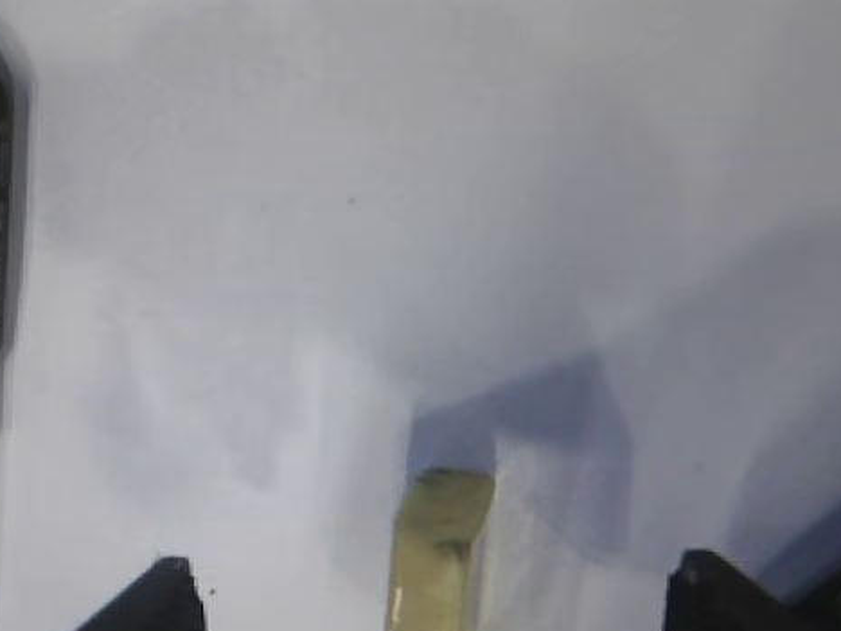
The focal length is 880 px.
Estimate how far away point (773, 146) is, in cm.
11.3
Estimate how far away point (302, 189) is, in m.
0.131
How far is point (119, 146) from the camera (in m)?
0.137
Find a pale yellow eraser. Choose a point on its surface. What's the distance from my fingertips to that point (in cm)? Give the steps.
Where the fingertips would meet: pixel (428, 579), depth ~ 12.1 cm
Pale yellow eraser: pixel (446, 504), depth ~ 12.9 cm
Ahead = object depth - fingertip depth = 12.9 - 12.1 = 0.8 cm
Right of the fingertips ~ 0.3 cm
Down from the fingertips ~ -0.9 cm
Straight-line distance = sqrt(ahead**2 + right**2 + down**2) = sqrt(0.8**2 + 0.3**2 + (-0.9)**2) = 1.2 cm
